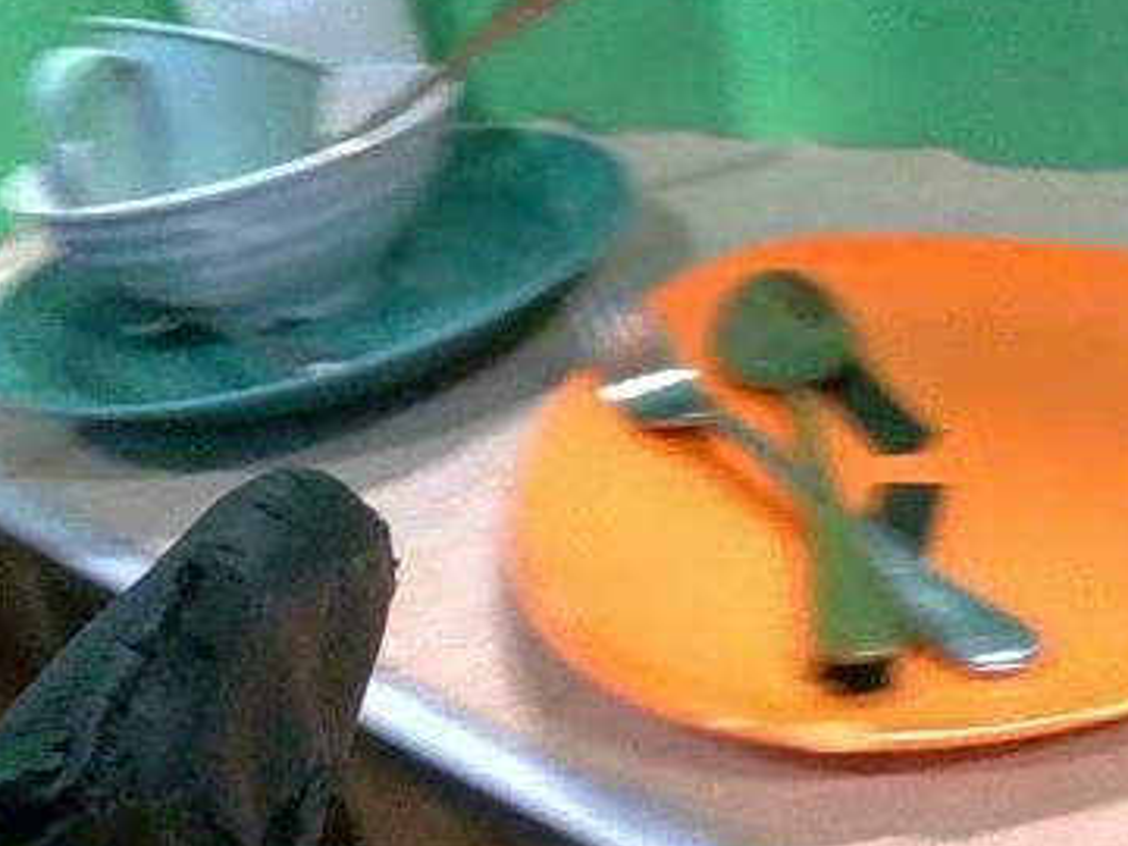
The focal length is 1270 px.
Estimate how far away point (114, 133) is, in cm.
36.8
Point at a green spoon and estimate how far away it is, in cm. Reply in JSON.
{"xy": [784, 333], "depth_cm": 35.0}
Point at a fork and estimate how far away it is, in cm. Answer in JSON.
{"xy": [650, 380], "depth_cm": 33.9}
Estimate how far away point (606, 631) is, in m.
0.254
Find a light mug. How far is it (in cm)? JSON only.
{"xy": [148, 111], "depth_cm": 36.9}
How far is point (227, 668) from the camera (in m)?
0.072
